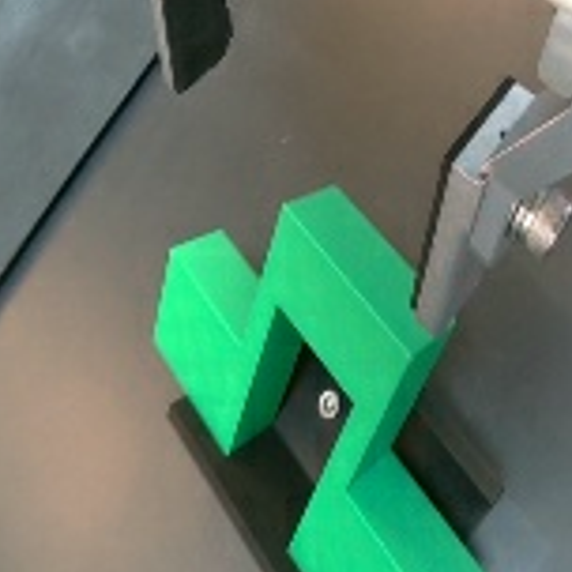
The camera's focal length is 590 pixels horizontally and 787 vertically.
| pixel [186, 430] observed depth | 0.266 meters |
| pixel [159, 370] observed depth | 0.321 meters |
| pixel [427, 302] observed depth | 0.129 meters |
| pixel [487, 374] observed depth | 0.266 meters |
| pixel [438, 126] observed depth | 0.297 meters |
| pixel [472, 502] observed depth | 0.245 meters |
